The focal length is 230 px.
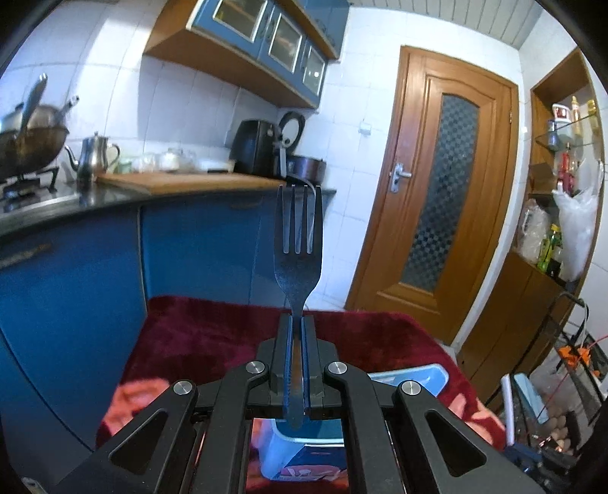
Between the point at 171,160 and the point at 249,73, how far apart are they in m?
0.579

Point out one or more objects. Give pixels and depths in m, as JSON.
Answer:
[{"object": "blue-and-white box", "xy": [304, 452], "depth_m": 0.120}, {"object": "kitchen counter", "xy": [182, 182], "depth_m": 0.474}, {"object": "fork", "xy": [298, 271], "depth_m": 0.119}, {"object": "wooden door", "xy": [437, 190], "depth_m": 1.182}]

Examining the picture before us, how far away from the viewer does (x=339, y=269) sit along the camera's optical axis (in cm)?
159.3

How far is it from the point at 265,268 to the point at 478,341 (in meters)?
1.297

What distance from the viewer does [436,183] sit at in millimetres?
1172

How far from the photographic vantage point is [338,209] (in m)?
1.487

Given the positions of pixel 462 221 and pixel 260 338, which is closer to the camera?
pixel 260 338

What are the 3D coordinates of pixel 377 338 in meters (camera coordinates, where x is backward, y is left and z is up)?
(-0.432, -0.157, -0.156)

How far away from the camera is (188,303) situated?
41.1cm

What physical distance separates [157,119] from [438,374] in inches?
45.78

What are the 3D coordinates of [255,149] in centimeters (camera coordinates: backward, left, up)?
(-97.0, 19.6, 49.9)

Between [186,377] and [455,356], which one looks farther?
[455,356]

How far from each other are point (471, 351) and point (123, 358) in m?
1.662

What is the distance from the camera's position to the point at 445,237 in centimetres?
123.7

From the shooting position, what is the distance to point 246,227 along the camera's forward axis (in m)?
0.770

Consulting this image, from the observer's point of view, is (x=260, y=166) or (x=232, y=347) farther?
(x=260, y=166)

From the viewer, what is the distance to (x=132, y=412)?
0.594 ft

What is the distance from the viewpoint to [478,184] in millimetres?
1054
